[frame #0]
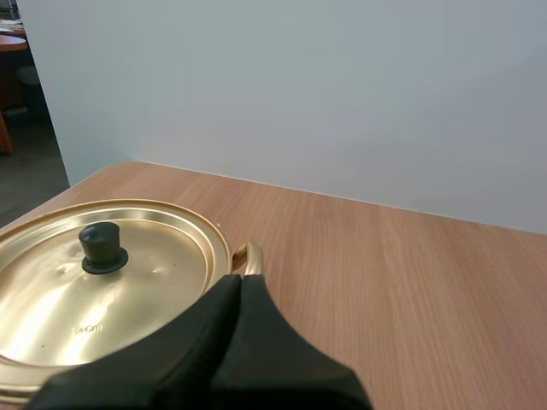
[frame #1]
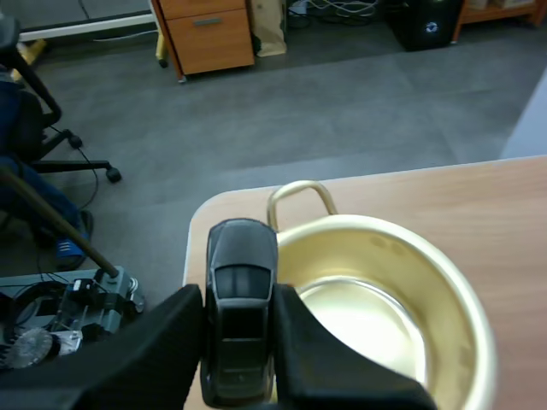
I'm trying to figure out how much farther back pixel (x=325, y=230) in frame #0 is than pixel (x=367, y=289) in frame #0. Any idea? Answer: around 8.3 cm
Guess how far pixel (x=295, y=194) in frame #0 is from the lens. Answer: around 48.9 cm
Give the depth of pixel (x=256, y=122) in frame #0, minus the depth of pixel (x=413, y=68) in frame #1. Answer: -137.1 cm
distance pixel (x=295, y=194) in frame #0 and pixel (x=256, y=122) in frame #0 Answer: around 11.6 cm
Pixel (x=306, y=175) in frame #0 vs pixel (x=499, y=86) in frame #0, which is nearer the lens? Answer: pixel (x=499, y=86) in frame #0
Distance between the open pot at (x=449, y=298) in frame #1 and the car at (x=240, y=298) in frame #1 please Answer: around 18.4 cm
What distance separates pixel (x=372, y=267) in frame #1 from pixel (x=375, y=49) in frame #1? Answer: around 208.9 cm
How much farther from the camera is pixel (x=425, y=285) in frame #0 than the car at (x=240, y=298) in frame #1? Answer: 24.1 cm
